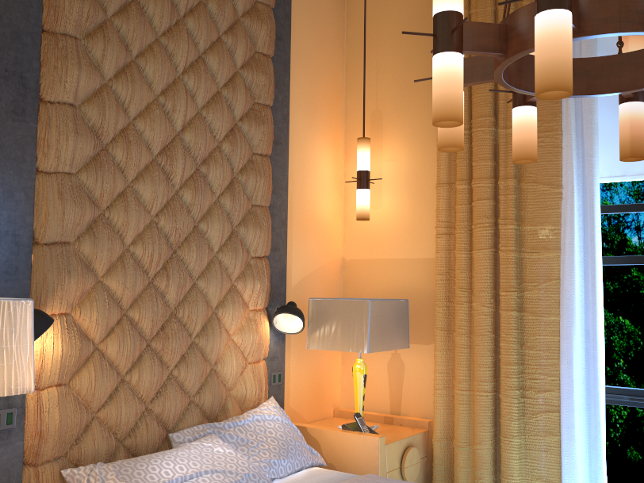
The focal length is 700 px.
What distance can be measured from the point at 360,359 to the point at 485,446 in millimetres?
848

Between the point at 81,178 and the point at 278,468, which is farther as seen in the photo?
the point at 278,468

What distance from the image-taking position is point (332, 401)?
468cm

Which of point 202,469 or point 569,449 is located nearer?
point 202,469

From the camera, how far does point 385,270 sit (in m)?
4.64

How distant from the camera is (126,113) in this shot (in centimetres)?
321

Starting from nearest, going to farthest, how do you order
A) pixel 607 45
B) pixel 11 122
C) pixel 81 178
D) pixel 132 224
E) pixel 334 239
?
pixel 11 122, pixel 81 178, pixel 132 224, pixel 607 45, pixel 334 239

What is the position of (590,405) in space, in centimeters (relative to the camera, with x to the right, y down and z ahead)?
(144, 88, 379)

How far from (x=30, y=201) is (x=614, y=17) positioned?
2.20 meters

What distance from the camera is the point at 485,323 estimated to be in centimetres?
400

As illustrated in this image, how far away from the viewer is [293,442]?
363cm

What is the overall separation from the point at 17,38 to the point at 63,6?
250mm

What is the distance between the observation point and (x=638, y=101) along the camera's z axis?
8.11ft

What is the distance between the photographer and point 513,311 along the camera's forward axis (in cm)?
392

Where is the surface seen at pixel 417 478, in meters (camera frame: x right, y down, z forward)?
(0.56, 1.40, 4.15)

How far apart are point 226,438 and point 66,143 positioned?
1604mm

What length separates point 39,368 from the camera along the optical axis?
2.79m

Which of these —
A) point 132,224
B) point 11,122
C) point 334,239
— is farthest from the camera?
point 334,239

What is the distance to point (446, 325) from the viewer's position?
418cm

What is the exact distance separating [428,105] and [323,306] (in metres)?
1.50

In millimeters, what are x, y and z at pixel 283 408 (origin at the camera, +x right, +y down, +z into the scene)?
(-227, 984, 4149)

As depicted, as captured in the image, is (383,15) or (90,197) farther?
(383,15)

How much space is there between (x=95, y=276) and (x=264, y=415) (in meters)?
1.20
